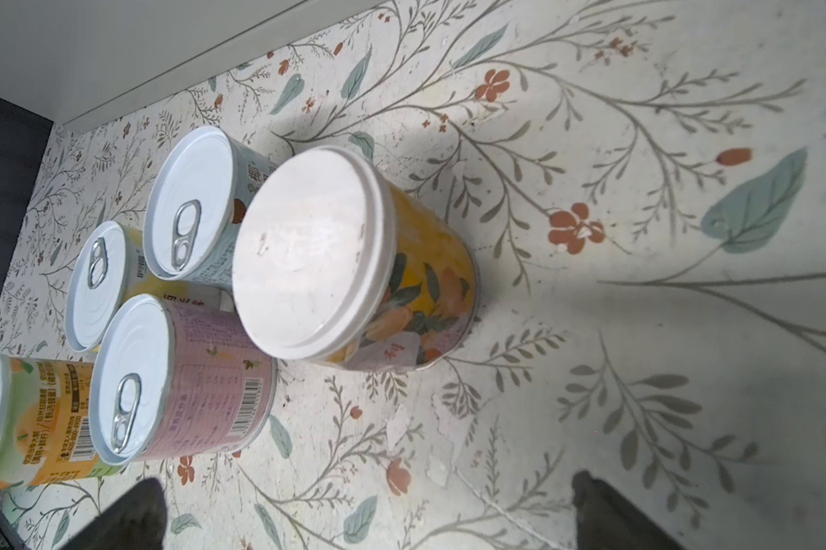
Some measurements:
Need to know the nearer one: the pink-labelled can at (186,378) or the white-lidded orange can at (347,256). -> The white-lidded orange can is nearer the lens.
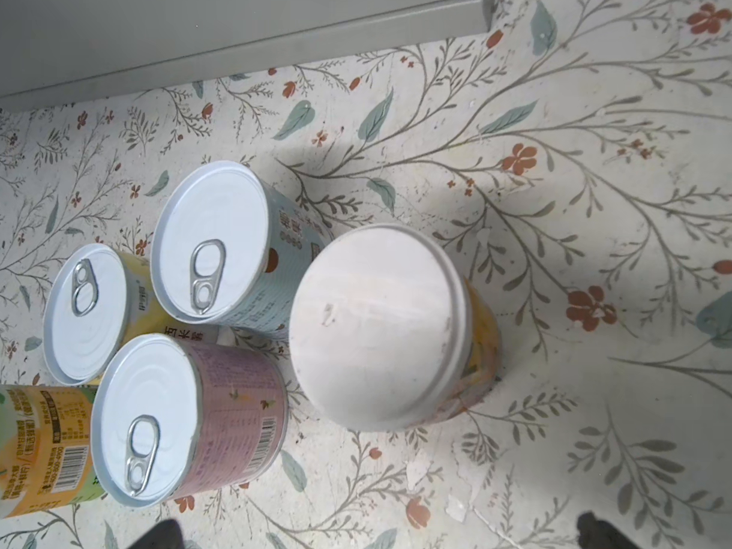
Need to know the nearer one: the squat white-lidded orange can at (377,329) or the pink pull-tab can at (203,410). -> The squat white-lidded orange can is nearer the lens.
